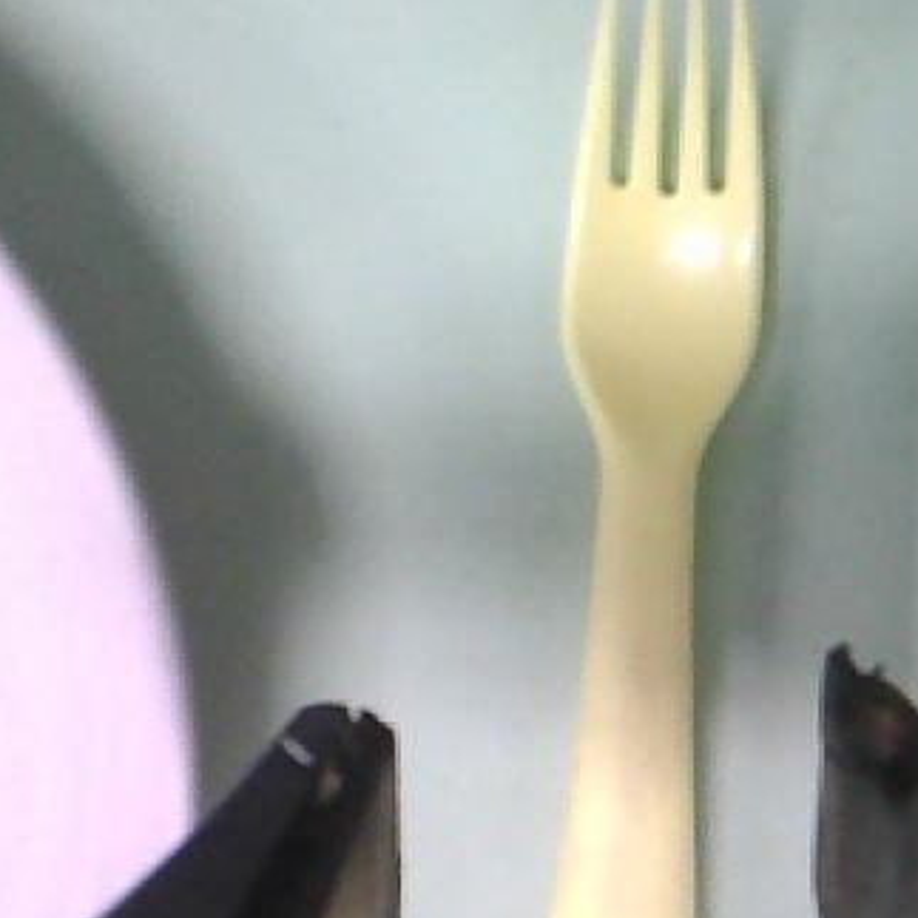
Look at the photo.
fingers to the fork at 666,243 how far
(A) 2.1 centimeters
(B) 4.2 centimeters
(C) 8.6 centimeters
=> C
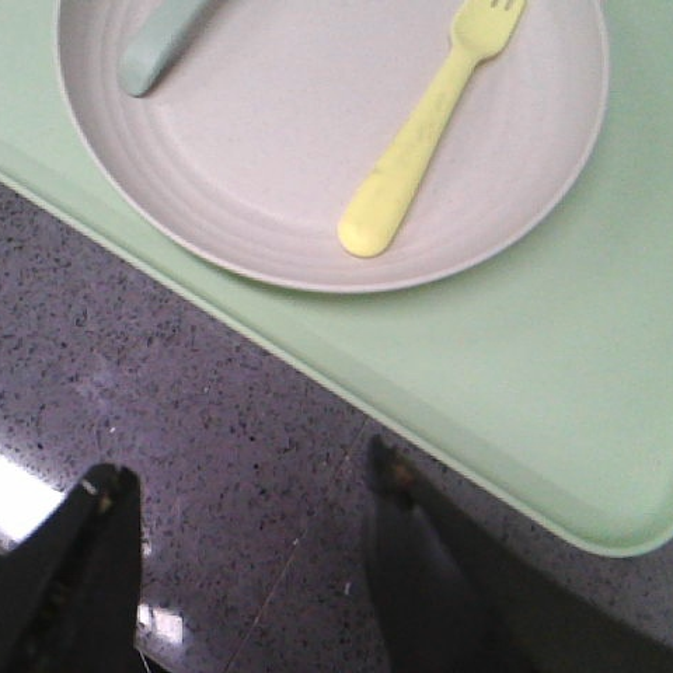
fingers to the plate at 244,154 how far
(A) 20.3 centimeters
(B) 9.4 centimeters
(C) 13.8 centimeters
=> A
